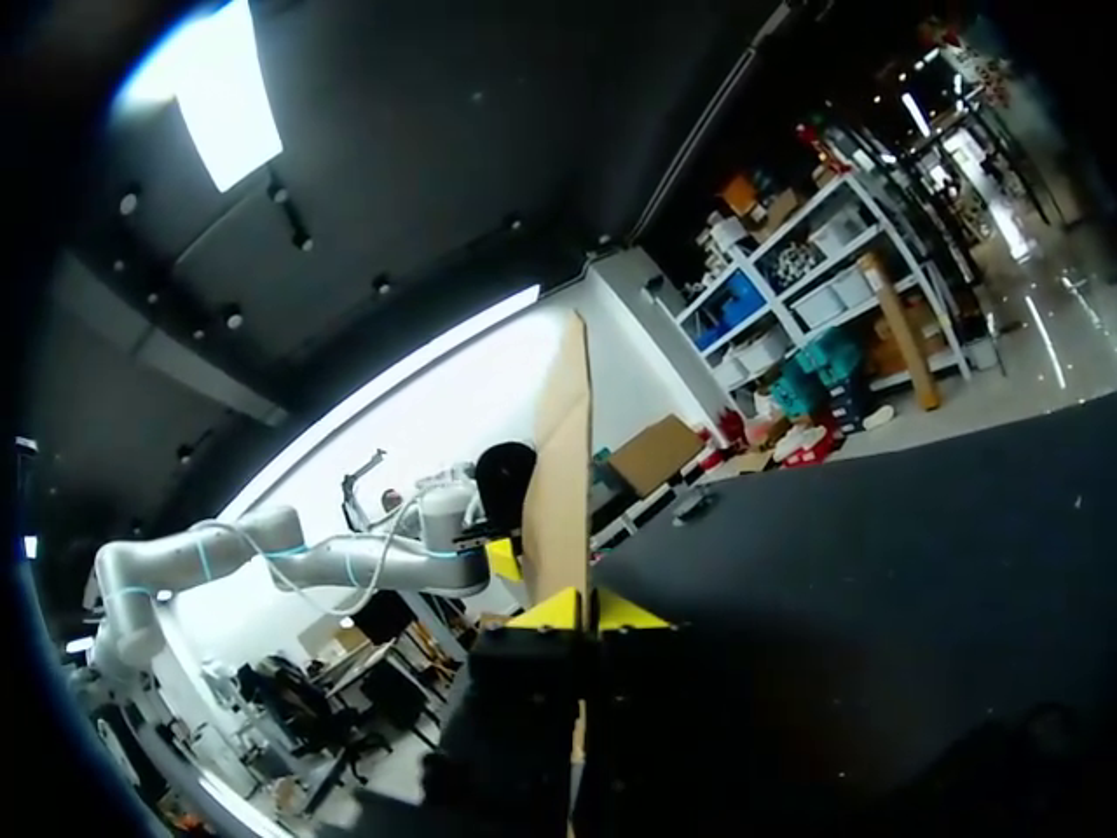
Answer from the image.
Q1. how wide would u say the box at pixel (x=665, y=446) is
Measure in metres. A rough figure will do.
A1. The box at pixel (x=665, y=446) has a width of 0.21 m.

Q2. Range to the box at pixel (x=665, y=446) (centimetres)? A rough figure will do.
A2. From the viewpoint of this photo, the box at pixel (x=665, y=446) is 142 cm away.

